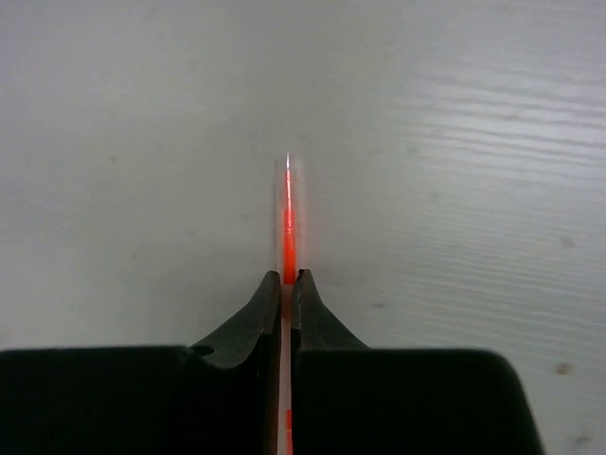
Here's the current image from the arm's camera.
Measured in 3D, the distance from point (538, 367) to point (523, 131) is 9 centimetres.
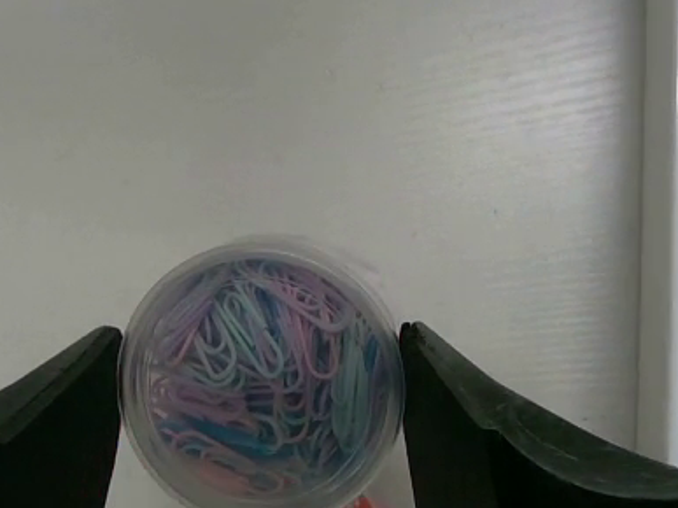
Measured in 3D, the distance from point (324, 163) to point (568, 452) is 20 centimetres.
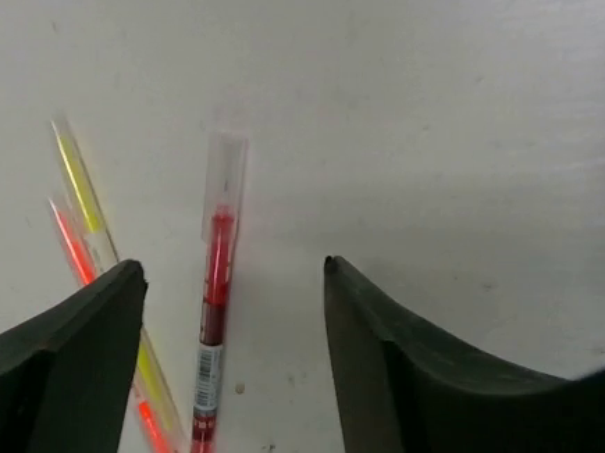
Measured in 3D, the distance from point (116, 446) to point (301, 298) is 9 centimetres.
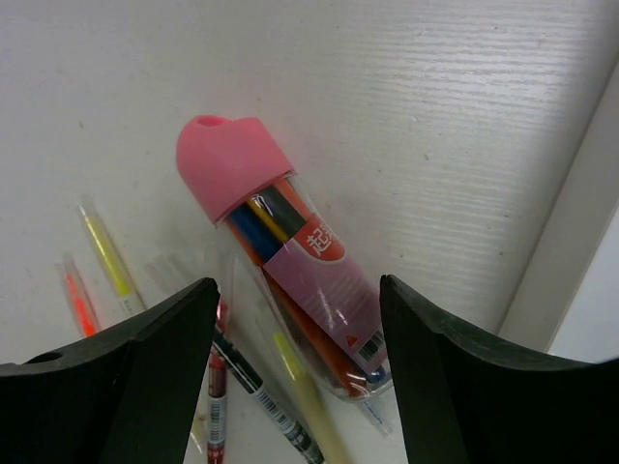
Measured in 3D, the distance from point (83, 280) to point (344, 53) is 18 centimetres.
